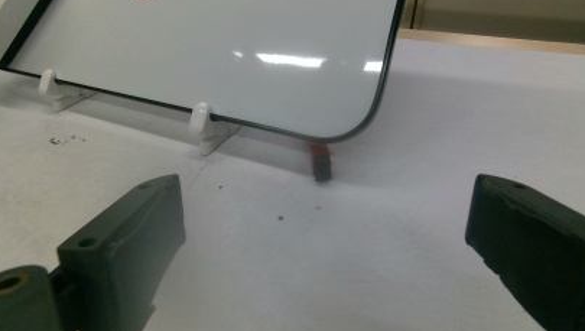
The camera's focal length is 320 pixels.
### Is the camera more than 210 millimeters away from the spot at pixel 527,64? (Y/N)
Y

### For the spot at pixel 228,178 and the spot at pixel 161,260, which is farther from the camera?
the spot at pixel 228,178

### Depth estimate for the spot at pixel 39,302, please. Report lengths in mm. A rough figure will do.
51 millimeters, roughly.

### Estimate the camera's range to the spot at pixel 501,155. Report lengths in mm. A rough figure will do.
Roughly 204 millimeters.

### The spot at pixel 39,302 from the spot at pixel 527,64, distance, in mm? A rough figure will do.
380 millimeters

